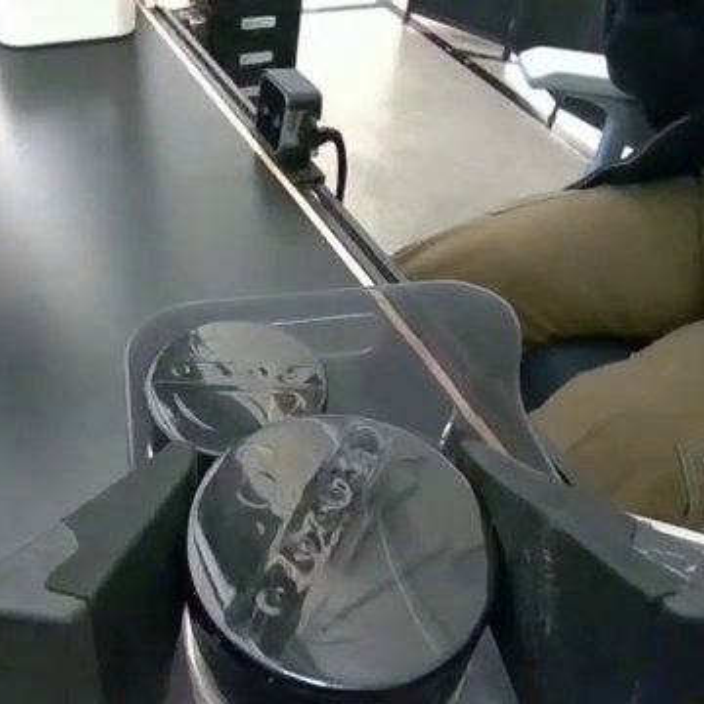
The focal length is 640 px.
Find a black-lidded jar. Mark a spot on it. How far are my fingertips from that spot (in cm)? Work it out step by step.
Where the fingertips would meet: pixel (330, 468), depth ≈ 11.0 cm
Black-lidded jar: pixel (341, 560), depth ≈ 8.2 cm
Ahead = object depth - fingertip depth = 8.2 - 11.0 = -2.8 cm
Right of the fingertips ≈ -0.1 cm
Down from the fingertips ≈ 0.7 cm
Distance = √(ahead² + right² + down²) = √((-2.8)² + (-0.1)² + 0.7²) = 2.9 cm
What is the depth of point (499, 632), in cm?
9.0
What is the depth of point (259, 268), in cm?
35.9
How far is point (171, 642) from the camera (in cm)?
8.8
